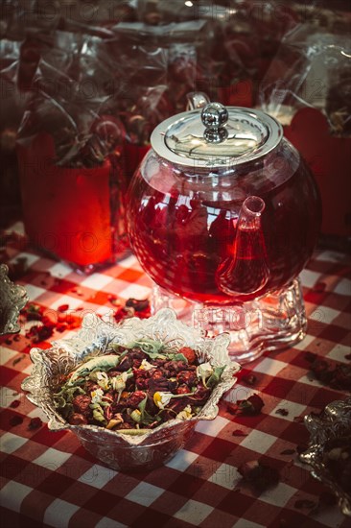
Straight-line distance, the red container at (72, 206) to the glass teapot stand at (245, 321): 0.197 meters.
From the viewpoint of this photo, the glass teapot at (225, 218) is 0.986 meters away.
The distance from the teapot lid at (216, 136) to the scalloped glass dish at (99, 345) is 0.187 meters.
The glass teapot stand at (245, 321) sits 1.063 meters from the camera.
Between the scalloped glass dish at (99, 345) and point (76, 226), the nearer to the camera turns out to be the scalloped glass dish at (99, 345).
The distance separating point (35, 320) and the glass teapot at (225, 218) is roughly 0.222 meters.
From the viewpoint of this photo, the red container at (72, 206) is 1.142 meters away.
